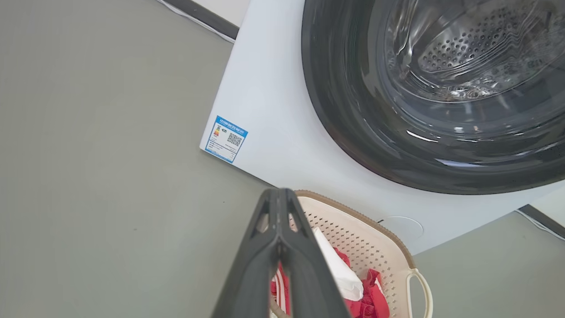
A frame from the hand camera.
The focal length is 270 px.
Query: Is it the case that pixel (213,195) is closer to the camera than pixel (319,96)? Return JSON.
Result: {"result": false}
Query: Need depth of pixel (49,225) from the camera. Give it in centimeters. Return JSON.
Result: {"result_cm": 39.4}
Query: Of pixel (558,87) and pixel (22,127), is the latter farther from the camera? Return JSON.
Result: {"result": true}
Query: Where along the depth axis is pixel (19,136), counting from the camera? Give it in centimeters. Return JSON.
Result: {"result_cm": 44.8}
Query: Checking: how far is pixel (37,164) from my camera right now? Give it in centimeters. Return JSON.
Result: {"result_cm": 43.6}
